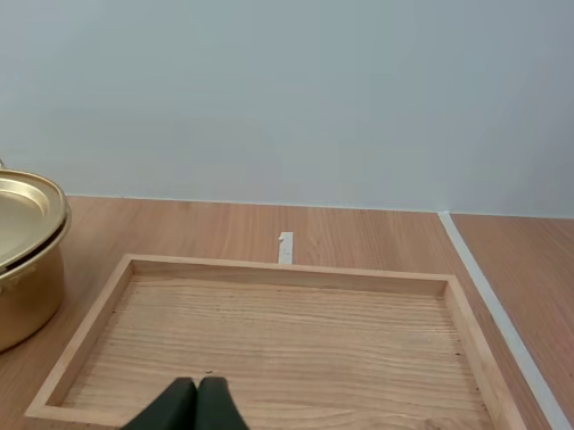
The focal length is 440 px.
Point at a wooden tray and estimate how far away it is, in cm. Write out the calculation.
Position in the image: (363, 375)
Endpoints: (70, 343), (507, 388)
Span in pixels = √((507 − 70)² + (388 − 343)²) = 439 px
True span ≈ 25.9 cm
Depth = focal length × true span ÷ span in pixels = 440 × 25.9 ÷ 439 = 26.0 cm
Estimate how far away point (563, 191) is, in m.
0.44
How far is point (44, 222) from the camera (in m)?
0.30
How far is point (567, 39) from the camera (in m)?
0.37
